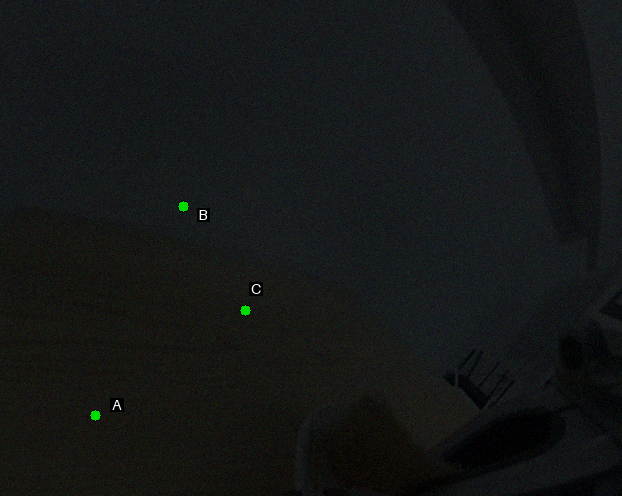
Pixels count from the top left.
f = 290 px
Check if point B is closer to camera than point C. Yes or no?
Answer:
no
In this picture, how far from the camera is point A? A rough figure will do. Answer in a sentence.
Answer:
The camera is 12 cm from point A.
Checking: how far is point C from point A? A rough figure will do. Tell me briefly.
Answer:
Looks like 19 cm.
